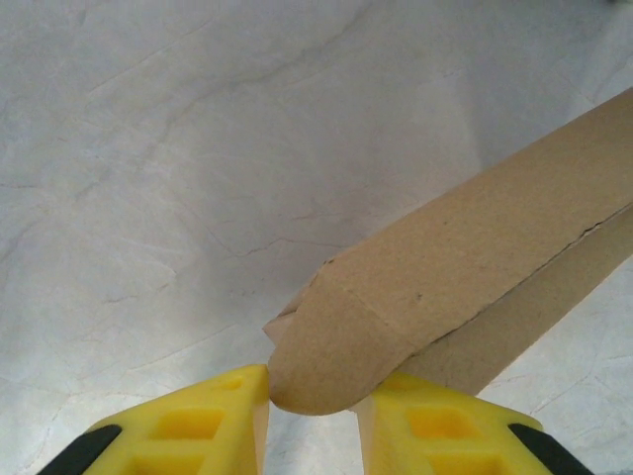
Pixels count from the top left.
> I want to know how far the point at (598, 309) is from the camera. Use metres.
Roughly 0.301 meters.
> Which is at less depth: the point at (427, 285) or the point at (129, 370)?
The point at (427, 285) is nearer the lens.
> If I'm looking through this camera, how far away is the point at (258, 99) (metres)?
Around 0.284 meters.
